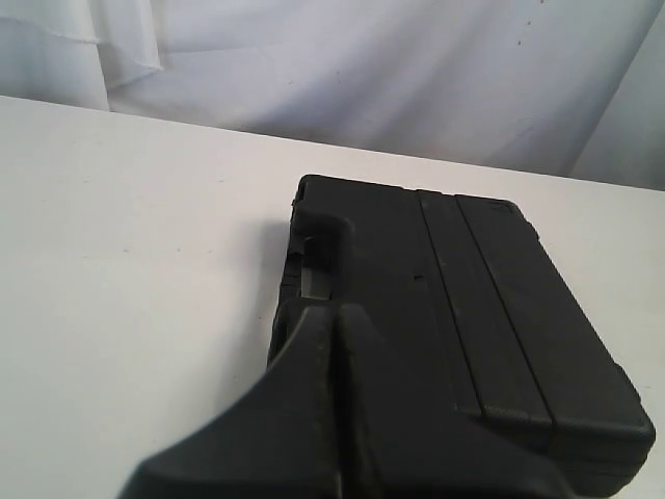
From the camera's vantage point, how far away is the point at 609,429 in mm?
269

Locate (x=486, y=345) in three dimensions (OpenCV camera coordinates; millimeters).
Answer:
(94, 72, 310)

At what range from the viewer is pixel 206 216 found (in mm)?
496

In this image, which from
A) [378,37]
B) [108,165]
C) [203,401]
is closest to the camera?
[203,401]

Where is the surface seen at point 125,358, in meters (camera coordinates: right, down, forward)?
(-0.135, 0.086, 0.338)

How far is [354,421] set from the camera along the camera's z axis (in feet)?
0.24

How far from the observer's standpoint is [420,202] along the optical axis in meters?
0.46

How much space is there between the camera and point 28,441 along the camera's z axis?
0.28 metres

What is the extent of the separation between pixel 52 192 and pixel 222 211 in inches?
6.35

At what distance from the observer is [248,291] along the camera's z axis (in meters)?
0.41

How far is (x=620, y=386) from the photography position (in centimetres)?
29.6

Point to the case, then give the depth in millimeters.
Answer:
(468, 323), 325 millimeters

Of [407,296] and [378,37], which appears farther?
[378,37]

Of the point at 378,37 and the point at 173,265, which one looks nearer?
the point at 173,265

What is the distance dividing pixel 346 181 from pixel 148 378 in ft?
0.80

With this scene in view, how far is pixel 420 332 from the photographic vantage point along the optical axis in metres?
0.31

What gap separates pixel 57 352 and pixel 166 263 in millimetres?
113

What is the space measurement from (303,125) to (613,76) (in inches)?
19.90
